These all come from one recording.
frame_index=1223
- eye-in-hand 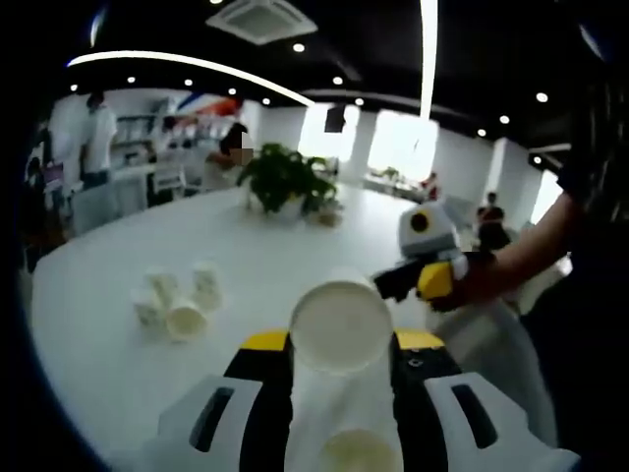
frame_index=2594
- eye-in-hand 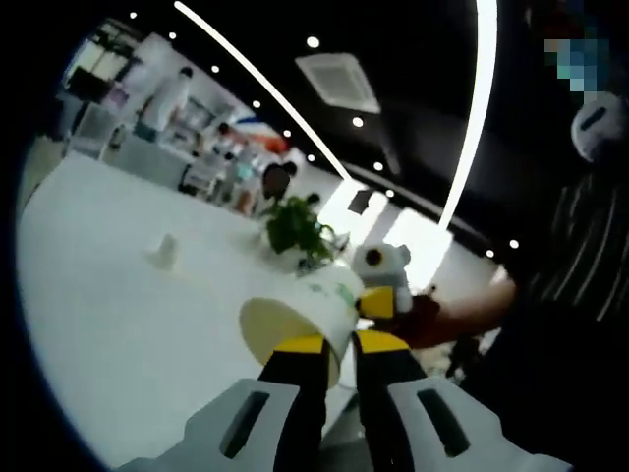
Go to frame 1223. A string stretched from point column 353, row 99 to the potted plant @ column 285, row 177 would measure 5.30 m.
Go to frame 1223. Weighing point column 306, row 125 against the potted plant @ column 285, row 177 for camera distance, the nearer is the potted plant @ column 285, row 177.
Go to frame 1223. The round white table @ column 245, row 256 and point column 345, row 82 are 4.76 m apart.
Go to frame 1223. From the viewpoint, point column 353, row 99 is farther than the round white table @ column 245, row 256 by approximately 4.02 m.
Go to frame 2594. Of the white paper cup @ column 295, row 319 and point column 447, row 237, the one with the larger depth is point column 447, row 237.
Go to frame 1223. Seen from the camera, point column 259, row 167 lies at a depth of 0.70 m.
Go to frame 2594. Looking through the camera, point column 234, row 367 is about 0.28 m away.
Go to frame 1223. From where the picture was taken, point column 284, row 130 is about 5.46 m away.
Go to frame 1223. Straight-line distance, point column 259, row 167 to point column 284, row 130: 5.78 m.
